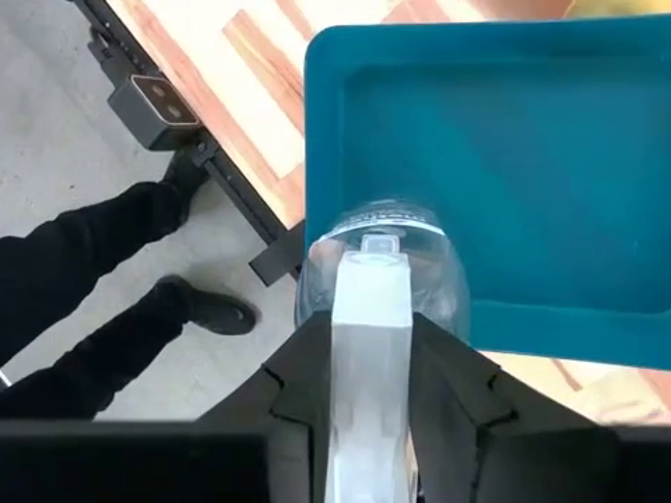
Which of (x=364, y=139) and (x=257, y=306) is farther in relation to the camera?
(x=257, y=306)

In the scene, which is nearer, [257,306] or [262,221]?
[262,221]

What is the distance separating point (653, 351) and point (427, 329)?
0.832ft

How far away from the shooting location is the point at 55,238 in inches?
28.11

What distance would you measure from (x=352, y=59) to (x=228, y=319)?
0.939 metres

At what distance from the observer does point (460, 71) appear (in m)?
0.302

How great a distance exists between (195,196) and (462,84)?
0.976m

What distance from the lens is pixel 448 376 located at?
0.238 ft

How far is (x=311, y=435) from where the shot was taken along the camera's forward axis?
0.062 meters

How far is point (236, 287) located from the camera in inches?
47.28

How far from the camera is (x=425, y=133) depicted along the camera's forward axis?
1.041 feet

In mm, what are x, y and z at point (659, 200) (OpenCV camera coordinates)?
(209, -33, 297)

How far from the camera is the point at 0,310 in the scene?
0.575m

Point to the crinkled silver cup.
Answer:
(439,287)

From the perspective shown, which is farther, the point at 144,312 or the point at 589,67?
the point at 144,312

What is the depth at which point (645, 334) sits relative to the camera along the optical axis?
295mm

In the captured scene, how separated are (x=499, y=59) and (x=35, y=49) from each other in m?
1.413

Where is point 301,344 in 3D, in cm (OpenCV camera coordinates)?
(-0.7, 1.7, 8.5)
